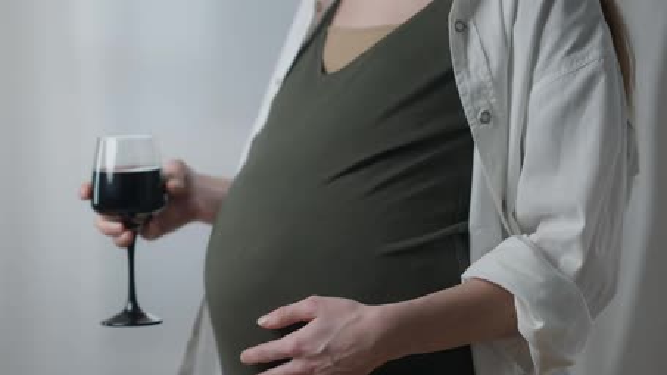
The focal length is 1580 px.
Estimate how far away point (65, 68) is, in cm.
204.3
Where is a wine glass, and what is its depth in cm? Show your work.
Pixel: (128, 202)
Endpoints: (127, 136), (133, 325)
Size in the image = sqrt((133 - 127)**2 + (325 - 136)**2) = 189 px
True size ~ 20.5 cm
Distance = focal length * true size / size in the image = 1580 * 20.5 / 189 = 171.4 cm
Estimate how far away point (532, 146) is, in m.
1.443
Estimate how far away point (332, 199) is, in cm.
151.5
